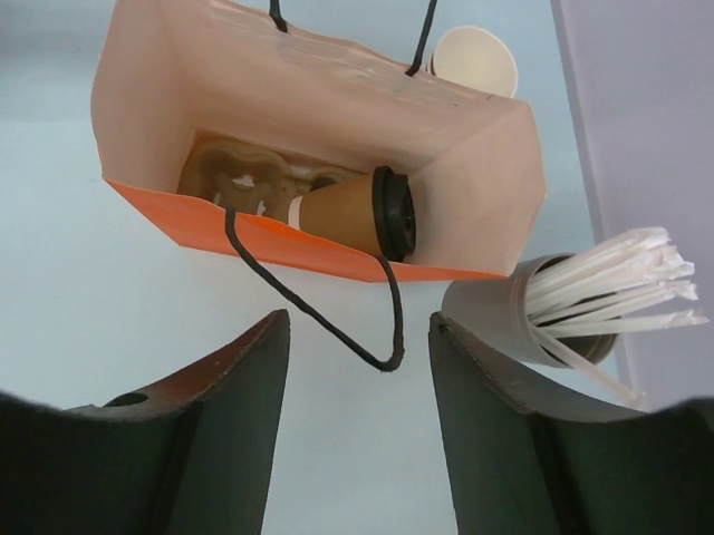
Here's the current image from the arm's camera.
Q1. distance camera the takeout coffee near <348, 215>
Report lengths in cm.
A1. 38.3

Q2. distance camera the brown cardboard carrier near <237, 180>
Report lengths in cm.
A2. 44.8

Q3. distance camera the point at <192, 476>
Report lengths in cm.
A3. 6.7

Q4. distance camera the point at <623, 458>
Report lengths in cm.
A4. 4.5

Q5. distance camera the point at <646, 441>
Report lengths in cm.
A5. 4.1

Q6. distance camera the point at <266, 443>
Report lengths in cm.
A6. 11.6

